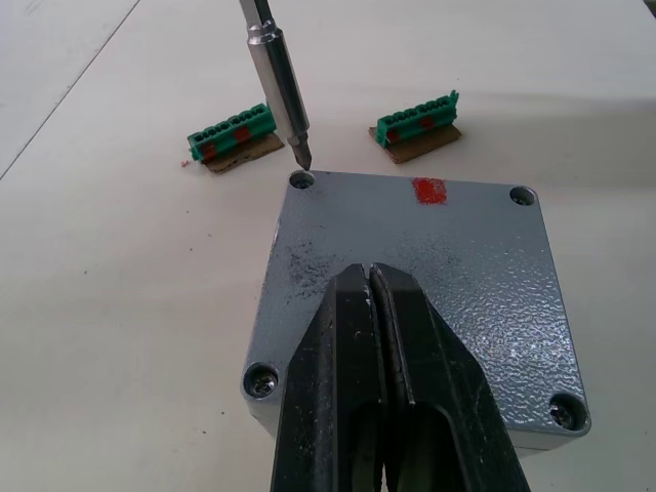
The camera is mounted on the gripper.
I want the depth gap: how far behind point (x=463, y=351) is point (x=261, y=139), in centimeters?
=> roughly 12.9 centimeters
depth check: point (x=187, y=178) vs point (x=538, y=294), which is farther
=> point (x=187, y=178)
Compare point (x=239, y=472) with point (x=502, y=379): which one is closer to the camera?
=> point (x=502, y=379)
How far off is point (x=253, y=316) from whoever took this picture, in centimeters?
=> roughly 13.5 centimeters
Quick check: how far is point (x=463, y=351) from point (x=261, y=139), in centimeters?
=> roughly 15.7 centimeters
